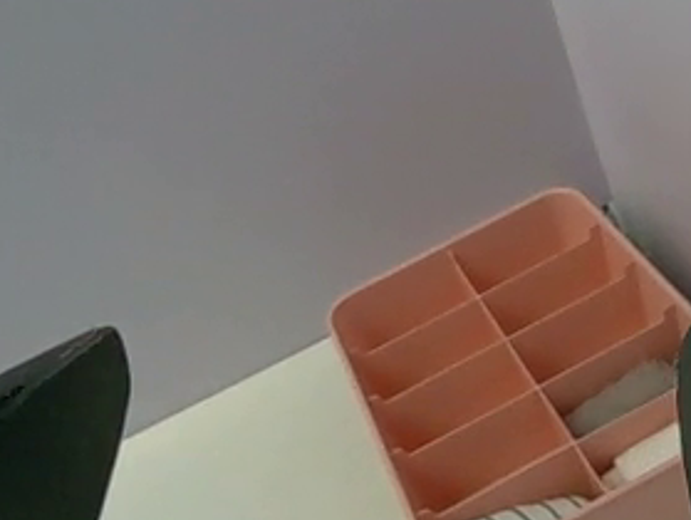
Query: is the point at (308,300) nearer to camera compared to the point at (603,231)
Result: No.
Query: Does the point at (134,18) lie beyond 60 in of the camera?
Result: No.
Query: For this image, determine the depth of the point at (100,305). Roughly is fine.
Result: About 33 in.
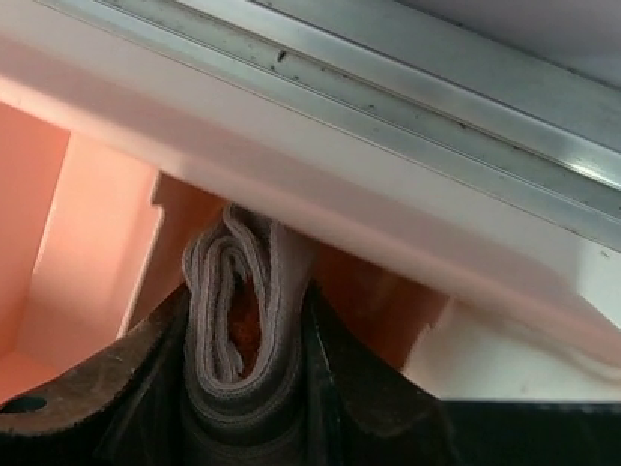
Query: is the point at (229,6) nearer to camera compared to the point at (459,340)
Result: No.
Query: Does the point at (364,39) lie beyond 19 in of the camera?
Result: No.
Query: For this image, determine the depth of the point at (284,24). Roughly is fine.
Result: About 8 in.
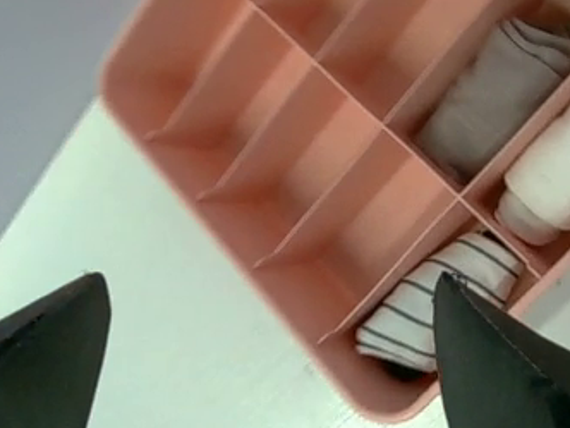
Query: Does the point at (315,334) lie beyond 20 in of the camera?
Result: No.
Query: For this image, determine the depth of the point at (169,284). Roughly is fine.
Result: About 21 in.
